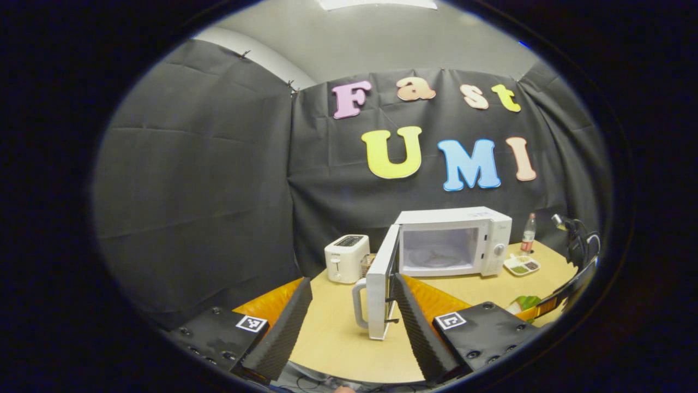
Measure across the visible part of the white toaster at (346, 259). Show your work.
Actual size ≈ 14.0 cm
Edge pixels: (325, 259), (361, 259)
Size in the image = 361 − 325 = 36 px
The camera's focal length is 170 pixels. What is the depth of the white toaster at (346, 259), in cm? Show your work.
Distance from the camera = focal length × actual size ÷ size in the image = 170 × 14.0 ÷ 36 = 66.1 cm
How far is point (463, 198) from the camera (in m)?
0.818
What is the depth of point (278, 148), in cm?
99.3
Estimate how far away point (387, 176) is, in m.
0.933
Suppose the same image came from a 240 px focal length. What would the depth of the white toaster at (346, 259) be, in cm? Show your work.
Distance from the camera = focal length × actual size ÷ size in the image = 240 × 14.0 ÷ 36 = 93.3 cm
